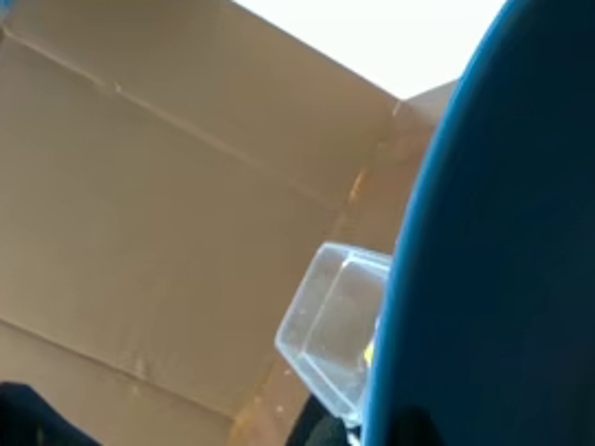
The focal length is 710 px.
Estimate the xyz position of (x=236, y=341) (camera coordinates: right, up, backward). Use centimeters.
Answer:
(-9.6, -18.9, -115.4)

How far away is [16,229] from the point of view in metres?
1.083

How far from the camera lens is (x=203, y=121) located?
3.720 feet

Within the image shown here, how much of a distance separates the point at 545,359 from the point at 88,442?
0.397 m

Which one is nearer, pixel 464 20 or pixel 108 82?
pixel 464 20

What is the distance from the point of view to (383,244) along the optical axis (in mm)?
947

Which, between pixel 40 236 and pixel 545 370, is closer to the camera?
pixel 545 370

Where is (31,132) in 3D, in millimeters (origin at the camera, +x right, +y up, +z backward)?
(-389, 133, -1081)

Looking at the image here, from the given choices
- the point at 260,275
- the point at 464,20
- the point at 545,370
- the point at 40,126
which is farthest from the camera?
the point at 260,275

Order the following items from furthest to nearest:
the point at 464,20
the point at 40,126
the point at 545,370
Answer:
the point at 40,126 > the point at 464,20 > the point at 545,370

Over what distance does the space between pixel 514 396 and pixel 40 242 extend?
1058 mm

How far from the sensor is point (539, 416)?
0.393 feet

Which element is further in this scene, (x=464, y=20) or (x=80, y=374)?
(x=80, y=374)

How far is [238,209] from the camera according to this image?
1148mm

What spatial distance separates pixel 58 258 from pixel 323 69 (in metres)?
0.510

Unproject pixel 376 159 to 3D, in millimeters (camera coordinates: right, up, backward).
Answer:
(133, 106, -1177)

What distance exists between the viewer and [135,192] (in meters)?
1.115

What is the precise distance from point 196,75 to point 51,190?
0.913 feet

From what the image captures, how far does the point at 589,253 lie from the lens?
0.123 m

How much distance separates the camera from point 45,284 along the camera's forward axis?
43.16 inches

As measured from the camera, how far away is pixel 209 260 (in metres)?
1.142

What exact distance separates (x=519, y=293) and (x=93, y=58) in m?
1.071

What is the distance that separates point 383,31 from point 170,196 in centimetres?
41.5
